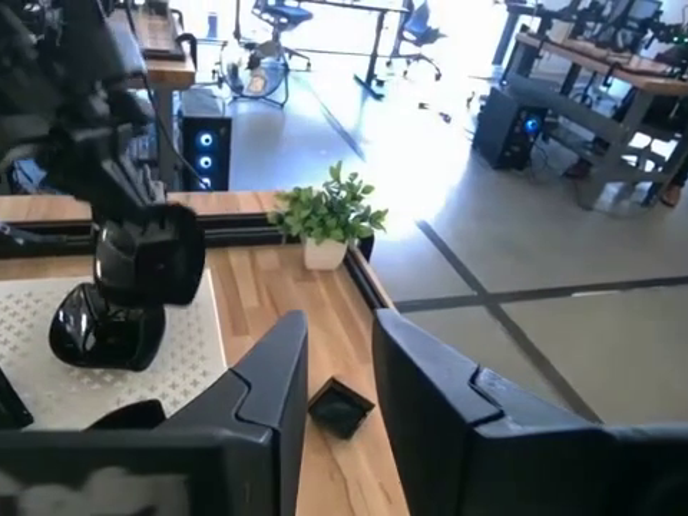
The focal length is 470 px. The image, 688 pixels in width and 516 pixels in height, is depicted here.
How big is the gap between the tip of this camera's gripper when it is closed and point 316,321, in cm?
55.7

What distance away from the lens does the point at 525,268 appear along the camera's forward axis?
8.260ft

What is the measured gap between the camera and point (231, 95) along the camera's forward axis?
12.977 ft

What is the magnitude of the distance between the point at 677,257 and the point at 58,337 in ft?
11.091

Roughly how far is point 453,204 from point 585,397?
1481mm

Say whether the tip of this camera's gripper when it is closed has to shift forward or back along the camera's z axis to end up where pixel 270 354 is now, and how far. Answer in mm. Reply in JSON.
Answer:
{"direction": "back", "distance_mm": 30}

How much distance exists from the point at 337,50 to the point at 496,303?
11.764 ft

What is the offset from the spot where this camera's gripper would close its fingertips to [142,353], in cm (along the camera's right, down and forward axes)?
(-15.1, 5.3, 22.5)

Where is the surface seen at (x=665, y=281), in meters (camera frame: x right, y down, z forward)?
(1.736, 0.128, 2.656)

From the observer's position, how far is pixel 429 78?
4997 mm

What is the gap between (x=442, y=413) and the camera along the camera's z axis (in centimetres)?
6.9

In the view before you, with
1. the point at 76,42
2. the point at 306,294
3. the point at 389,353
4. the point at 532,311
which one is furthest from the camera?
the point at 532,311

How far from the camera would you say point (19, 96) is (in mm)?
294

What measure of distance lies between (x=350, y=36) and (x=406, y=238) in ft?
10.254

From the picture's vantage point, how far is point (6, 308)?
377 millimetres

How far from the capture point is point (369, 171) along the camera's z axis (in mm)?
3213

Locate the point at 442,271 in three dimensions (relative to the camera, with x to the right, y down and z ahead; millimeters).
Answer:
(478, 67, 2350)

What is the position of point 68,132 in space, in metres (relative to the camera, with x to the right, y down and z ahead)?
(-0.186, -0.084, 0.298)

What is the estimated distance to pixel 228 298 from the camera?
0.666 metres

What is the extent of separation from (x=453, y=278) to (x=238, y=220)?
1.675m

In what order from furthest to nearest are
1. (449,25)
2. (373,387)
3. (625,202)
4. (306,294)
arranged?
(449,25) > (625,202) > (306,294) > (373,387)

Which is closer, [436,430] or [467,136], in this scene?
[436,430]

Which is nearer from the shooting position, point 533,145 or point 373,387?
point 373,387

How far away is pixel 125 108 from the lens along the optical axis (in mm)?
343

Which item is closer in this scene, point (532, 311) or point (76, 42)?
point (76, 42)

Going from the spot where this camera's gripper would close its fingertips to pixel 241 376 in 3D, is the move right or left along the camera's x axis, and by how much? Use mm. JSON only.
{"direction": "left", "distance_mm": 17}

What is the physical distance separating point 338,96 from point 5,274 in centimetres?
421.0
